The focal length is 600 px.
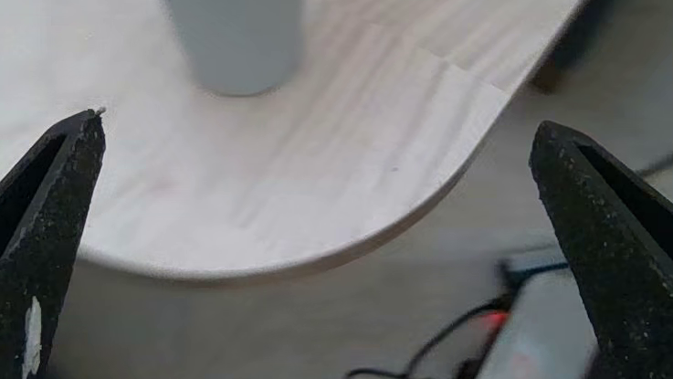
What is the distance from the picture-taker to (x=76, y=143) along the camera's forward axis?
0.357ft

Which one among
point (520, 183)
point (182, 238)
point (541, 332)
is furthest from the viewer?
point (520, 183)

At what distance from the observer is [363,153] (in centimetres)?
27.6

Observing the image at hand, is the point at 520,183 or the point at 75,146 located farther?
the point at 520,183

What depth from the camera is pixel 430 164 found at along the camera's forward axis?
273mm

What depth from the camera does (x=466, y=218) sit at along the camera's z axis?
108.0 centimetres

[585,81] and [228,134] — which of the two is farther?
[585,81]

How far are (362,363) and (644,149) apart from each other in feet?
2.168

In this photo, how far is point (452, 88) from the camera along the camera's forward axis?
29.8 cm

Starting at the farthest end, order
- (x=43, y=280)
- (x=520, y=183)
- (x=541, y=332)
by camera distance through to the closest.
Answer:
1. (x=520, y=183)
2. (x=541, y=332)
3. (x=43, y=280)

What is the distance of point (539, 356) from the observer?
0.783m

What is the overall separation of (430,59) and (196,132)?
124 millimetres

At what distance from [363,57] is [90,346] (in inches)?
32.48

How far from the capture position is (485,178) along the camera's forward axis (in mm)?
1120

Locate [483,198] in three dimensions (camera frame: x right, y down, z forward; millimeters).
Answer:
(253, 16, 1099)

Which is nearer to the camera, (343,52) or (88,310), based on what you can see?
(343,52)

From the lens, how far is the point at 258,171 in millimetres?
268

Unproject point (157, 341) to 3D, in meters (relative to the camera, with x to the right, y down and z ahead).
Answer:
(-0.293, 0.247, 0.950)

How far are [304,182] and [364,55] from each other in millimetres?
83

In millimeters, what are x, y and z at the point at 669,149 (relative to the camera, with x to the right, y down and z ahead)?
(602, -75, 1169)

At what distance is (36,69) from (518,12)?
0.259 meters

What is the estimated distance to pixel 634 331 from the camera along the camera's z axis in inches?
3.88

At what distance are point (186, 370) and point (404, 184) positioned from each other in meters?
0.772
